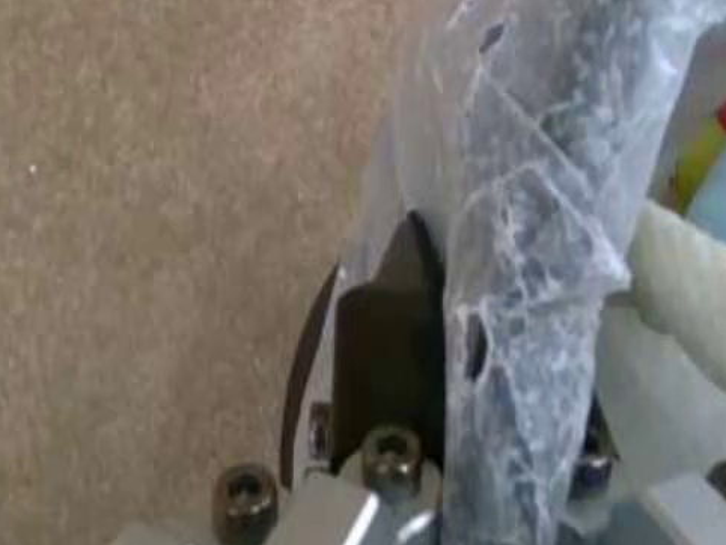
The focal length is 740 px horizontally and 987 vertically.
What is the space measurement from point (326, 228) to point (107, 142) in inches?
5.25

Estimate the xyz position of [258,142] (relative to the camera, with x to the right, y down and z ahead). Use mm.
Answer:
(-62, -59, 441)

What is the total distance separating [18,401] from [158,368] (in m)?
0.072

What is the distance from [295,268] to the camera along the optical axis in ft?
1.381

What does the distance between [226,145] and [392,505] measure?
0.358 m

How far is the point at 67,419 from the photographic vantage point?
0.382 metres

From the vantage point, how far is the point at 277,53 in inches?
18.09

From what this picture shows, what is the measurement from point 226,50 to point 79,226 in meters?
0.120

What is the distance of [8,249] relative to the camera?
40.5 cm

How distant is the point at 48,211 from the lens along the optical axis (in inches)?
16.32

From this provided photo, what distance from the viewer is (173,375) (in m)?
0.394

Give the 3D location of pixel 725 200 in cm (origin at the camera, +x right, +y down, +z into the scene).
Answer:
(6.7, -1.0, 13.4)

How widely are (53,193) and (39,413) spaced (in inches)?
3.78

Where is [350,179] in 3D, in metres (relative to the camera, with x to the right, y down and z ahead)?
(-0.007, -0.042, 0.442)

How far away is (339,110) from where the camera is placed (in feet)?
1.491

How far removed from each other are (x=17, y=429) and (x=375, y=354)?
32.4cm

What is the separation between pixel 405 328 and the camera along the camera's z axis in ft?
0.374

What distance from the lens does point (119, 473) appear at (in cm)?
37.6
